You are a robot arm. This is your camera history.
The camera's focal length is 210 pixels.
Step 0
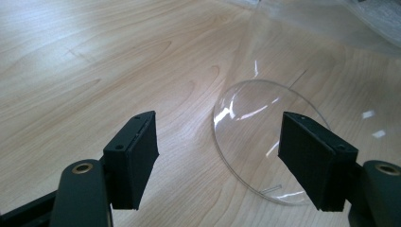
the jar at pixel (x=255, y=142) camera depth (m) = 0.20
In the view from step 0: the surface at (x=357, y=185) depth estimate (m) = 0.07
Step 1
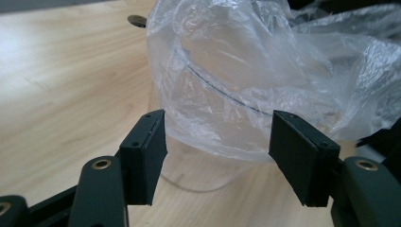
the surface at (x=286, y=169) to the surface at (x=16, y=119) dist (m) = 0.27
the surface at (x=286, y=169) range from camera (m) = 0.09
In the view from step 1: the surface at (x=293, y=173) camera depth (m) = 0.08
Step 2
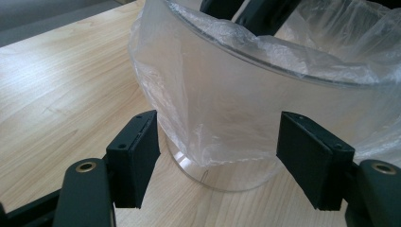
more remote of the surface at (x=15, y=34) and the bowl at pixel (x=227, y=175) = surface at (x=15, y=34)
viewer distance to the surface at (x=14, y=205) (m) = 0.17
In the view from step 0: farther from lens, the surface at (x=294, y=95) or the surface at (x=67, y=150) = surface at (x=294, y=95)
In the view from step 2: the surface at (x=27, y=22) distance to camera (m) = 1.37
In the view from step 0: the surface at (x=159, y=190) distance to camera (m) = 0.16
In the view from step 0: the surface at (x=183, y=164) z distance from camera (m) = 0.17
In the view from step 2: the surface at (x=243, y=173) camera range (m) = 0.22
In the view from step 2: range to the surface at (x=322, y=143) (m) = 0.07
